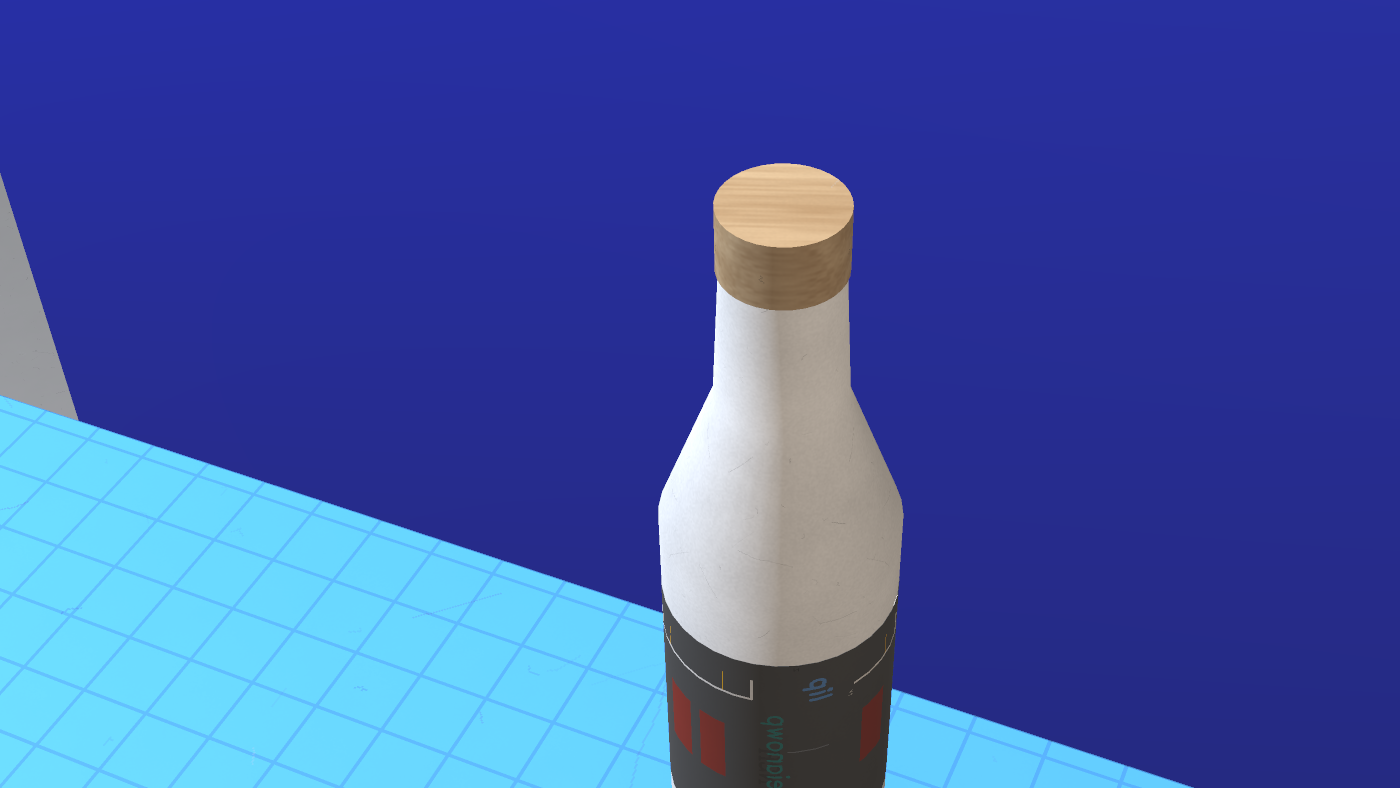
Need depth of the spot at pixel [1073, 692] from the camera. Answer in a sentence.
Along the camera's viewing axis, the spot at pixel [1073, 692] is 1109 mm out.
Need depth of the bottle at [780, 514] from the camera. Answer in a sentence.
Along the camera's viewing axis, the bottle at [780, 514] is 451 mm out.
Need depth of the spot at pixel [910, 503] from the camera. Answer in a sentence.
Along the camera's viewing axis, the spot at pixel [910, 503] is 1068 mm out.
